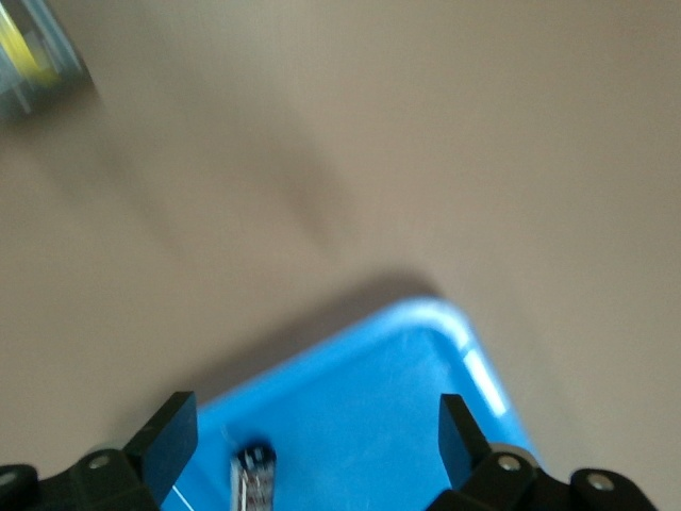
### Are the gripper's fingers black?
Yes, they're black.

### How far off is pixel (x=206, y=101) from whoever took this picture? No need to be exact.
24 centimeters

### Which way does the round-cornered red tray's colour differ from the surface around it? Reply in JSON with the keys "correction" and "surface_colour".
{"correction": "the tray is blue, not red", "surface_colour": "beige"}

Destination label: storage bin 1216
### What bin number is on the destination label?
Bin 1216.

### Compute the depth of the tray floor at (x=404, y=383) in camera coordinates. No need to be exact.
28 centimeters

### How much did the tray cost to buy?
The photo can't show what the tray cost, so I can't tell.

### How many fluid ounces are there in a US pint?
There are 16 US fluid ounces in a US pint.

### How far away does pixel (x=426, y=182) sit from the point where this was shot? No need to be exact.
26 centimeters

